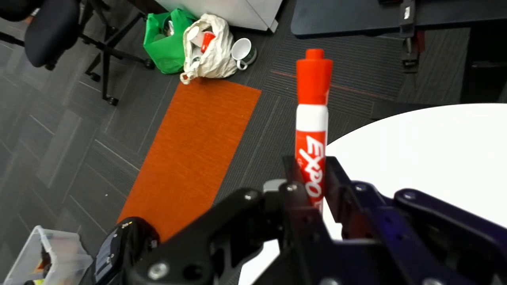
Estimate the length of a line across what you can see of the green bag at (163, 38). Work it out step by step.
Real size: about 19.9 cm
Opposite edges: (145, 34), (182, 44)
Size in pixels = sqrt((182 - 145)^2 + (44 - 34)^2) = 38 px
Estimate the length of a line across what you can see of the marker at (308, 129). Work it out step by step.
Real size: about 1.6 cm
Opposite edges: (296, 129), (327, 131)
Size in pixels = sqrt((327 - 296)^2 + (131 - 129)^2) = 31 px
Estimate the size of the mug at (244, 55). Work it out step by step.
Real size: about 12.7 cm
Opposite edges: (234, 44), (251, 62)
Size in pixels = sqrt((251 - 234)^2 + (62 - 44)^2) = 25 px
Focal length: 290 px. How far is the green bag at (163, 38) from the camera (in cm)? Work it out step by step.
Depth = focal length * real size / size in pixels = 290 * 19.9 / 38 = 151.9 cm
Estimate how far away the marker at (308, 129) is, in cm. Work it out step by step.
Depth = focal length * real size / size in pixels = 290 * 1.6 / 31 = 15.0 cm
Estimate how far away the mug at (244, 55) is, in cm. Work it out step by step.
Depth = focal length * real size / size in pixels = 290 * 12.7 / 25 = 147.3 cm
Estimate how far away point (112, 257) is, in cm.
130.5
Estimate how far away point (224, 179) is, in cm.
135.3
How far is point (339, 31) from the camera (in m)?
0.462
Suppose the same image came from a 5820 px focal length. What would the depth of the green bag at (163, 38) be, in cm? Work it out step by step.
Depth = focal length * real size / size in pixels = 5820 * 19.9 / 38 = 3047.8 cm
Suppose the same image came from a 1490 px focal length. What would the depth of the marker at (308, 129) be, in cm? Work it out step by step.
Depth = focal length * real size / size in pixels = 1490 * 1.6 / 31 = 76.9 cm
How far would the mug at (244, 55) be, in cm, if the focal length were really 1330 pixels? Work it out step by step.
Depth = focal length * real size / size in pixels = 1330 * 12.7 / 25 = 675.6 cm
